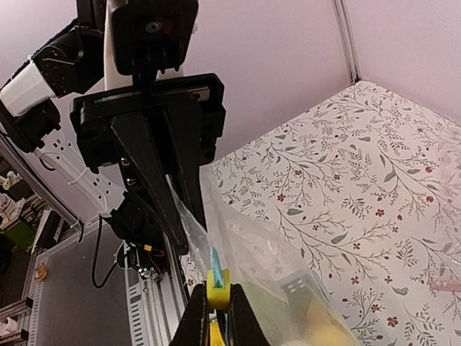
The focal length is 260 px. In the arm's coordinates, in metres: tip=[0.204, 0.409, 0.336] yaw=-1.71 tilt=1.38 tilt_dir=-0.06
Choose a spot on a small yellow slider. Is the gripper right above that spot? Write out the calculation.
Small yellow slider: at (216, 278)
Spot straight below the gripper: (218, 293)
Error right in the image ≈ 0.003 m
Error up in the image ≈ 0.001 m
Image right, in the arm's axes = (cos(yaw), sin(yaw)) = (cos(-1.71), sin(-1.71)) = (-0.139, -0.990)
Image up, in the arm's axes = (-sin(yaw), cos(yaw)) = (0.990, -0.139)
Move = error right · image right + error up · image up = 0.003 · (-0.139, -0.990) + 0.001 · (0.990, -0.139) = (0.001, -0.003) m
Goal = tip + move = (0.204, 0.409) + (0.001, -0.003) = (0.205, 0.406) m
Distance to move = √(0.001² + (-0.003)²) = 0.003 m
Lined up (within 0.02 m)? 0.003 < 0.02, so yes
